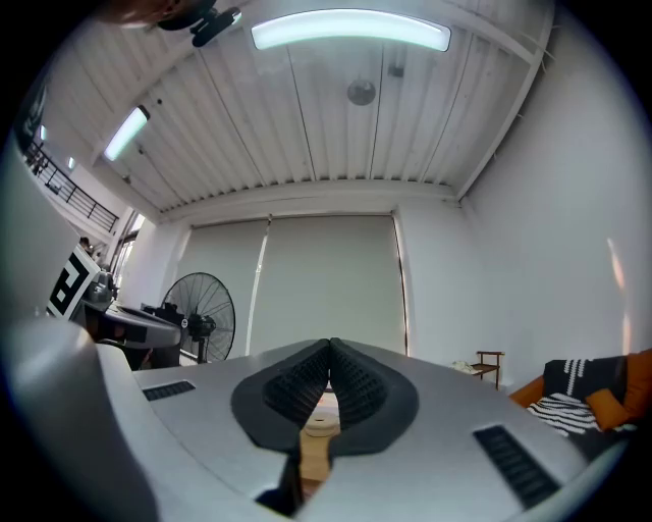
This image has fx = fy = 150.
Next, the distance between the ribbed ceiling at <305, 134> and point <316, 318>. Use feet. -> 7 feet
How far away from the viewer does the ribbed ceiling at <305, 134> sit? Use feet. -> 5 feet
I need to know: is point <468, 299> over 3 feet from the camera? -> Yes
